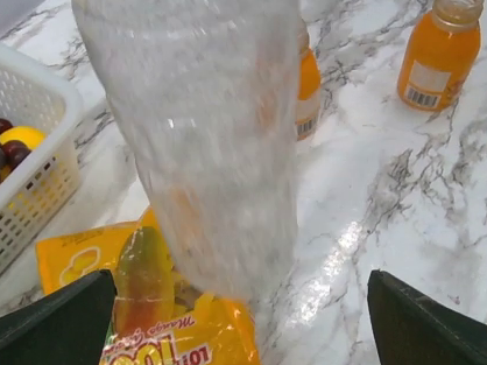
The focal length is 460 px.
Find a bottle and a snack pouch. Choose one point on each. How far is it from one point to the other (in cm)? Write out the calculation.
Bottle: pixel (443, 49), depth: about 40.3 cm
Snack pouch: pixel (181, 350), depth: about 30.2 cm
Offset in the image plane: about 32.2 cm
Depth offset = 40.3 - 30.2 = 10.1 cm
Straight-line distance = sqrt(offset in the image plane^2 + depth offset^2) = sqrt(32.2^2 + 10.1^2) = 33.7 cm
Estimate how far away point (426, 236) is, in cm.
40.6
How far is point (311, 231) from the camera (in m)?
0.415
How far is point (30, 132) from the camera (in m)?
0.402
